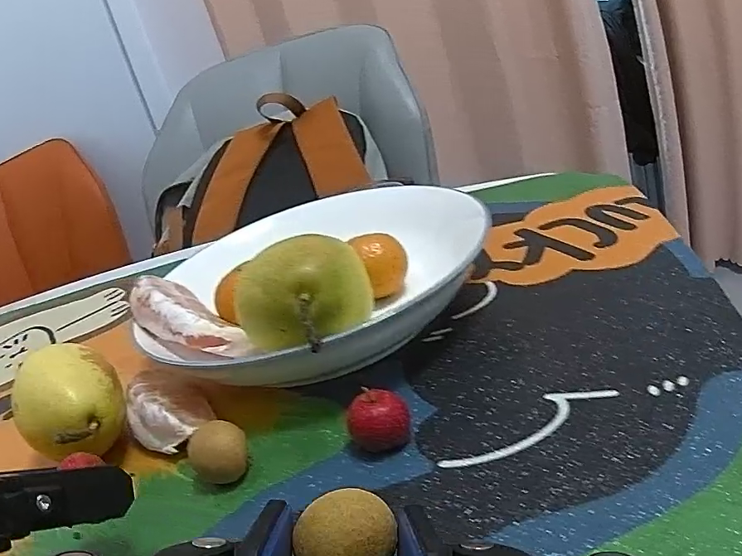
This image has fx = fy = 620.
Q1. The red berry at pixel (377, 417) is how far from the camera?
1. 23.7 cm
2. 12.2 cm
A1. 1.

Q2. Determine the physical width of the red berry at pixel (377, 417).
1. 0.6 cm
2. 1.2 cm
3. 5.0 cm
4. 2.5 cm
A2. 4.

